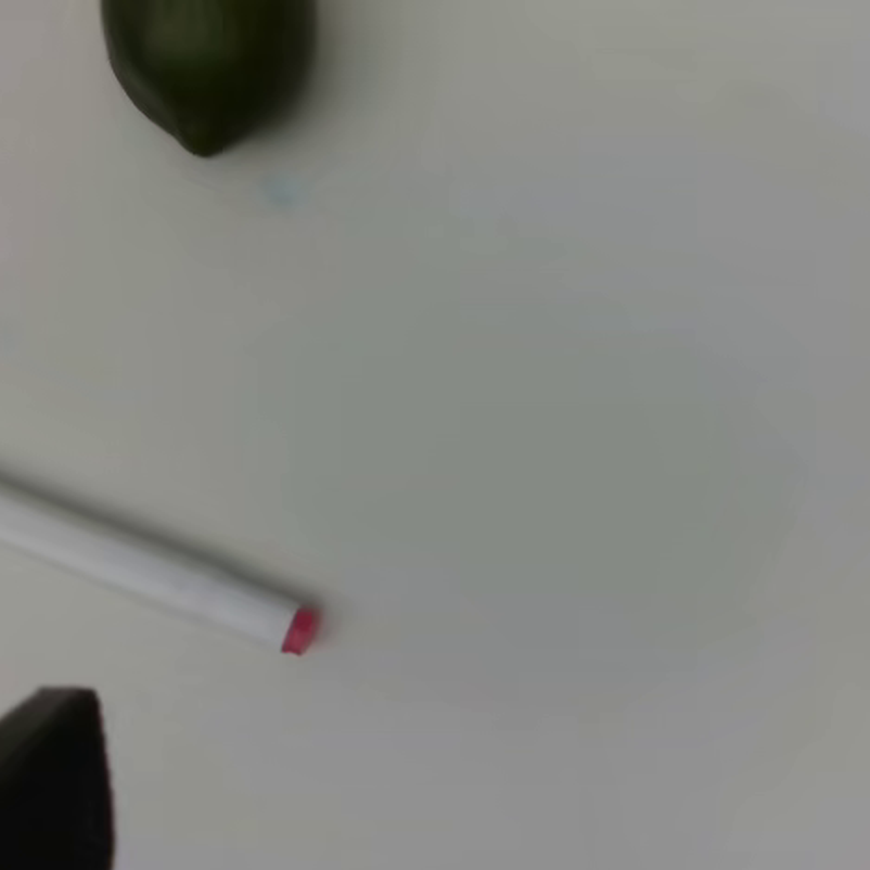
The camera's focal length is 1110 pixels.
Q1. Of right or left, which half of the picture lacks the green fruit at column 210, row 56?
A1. right

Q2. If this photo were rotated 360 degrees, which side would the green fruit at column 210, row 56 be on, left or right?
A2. left

